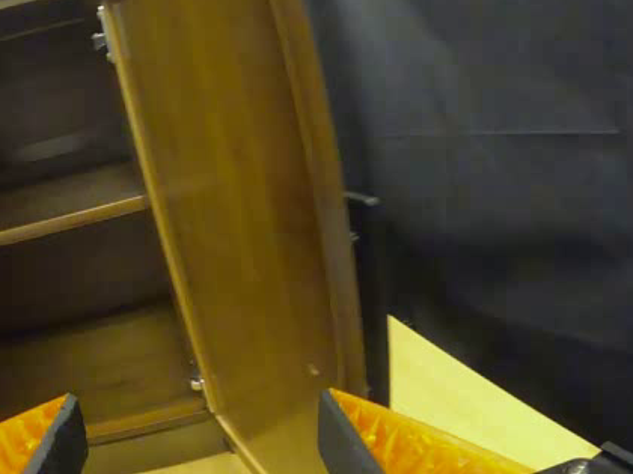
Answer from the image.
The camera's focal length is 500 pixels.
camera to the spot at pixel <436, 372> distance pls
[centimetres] 62.4 centimetres, roughly.
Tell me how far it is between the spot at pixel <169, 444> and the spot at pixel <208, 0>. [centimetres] I get 54.2 centimetres.
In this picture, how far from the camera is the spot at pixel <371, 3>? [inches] Roughly 32.7 inches from the viewpoint.
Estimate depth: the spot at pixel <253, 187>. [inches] Maybe 7.2 inches.
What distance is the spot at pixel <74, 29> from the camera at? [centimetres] Roughly 57.1 centimetres.
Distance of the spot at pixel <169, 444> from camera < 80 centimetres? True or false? true
